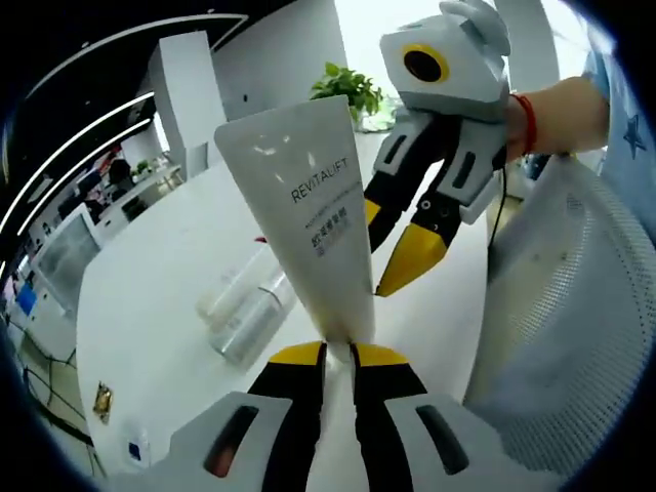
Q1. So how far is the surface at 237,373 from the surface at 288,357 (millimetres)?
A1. 132 millimetres.

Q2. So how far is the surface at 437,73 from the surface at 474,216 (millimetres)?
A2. 80 millimetres.

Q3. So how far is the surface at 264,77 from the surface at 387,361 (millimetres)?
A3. 3606 millimetres.

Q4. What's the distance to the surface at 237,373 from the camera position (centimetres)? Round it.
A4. 17 centimetres.

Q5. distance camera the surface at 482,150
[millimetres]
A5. 92 millimetres.

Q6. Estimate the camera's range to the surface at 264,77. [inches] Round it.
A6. 95 inches.

